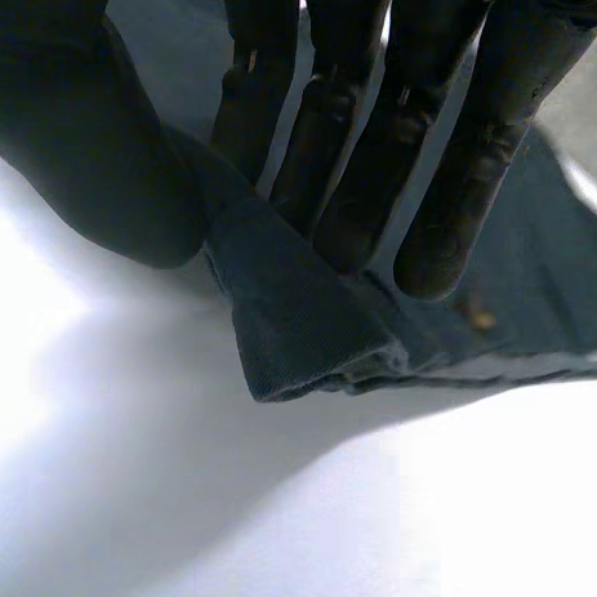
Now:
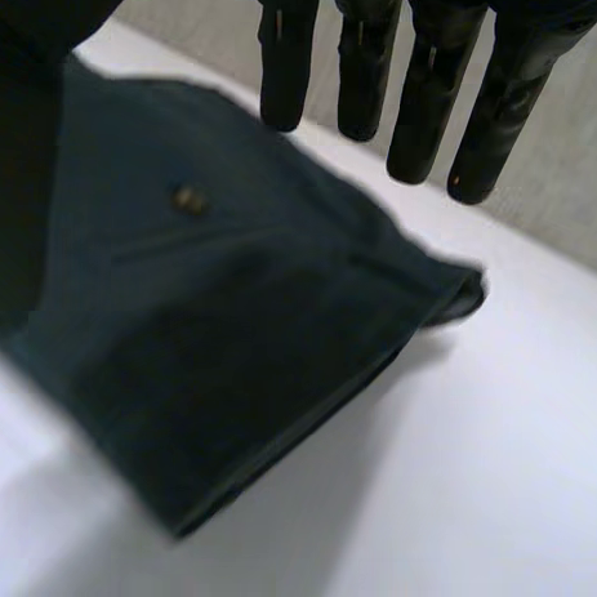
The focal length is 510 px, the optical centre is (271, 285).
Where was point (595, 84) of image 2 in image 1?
out of view
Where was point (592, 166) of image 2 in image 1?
out of view
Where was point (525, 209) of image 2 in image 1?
out of view
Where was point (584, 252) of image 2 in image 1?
out of view
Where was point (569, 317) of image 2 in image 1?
out of view
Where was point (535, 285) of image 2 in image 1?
out of view
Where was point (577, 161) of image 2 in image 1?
out of view
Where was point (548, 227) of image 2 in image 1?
out of view
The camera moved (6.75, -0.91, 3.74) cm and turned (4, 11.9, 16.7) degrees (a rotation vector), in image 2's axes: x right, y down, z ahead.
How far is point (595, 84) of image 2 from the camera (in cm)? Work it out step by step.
Same point in image 1: out of view, so can't triangulate
Depth ≈ 49.9 cm
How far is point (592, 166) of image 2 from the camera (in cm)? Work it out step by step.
Same point in image 1: out of view, so can't triangulate
Depth ≈ 52.4 cm
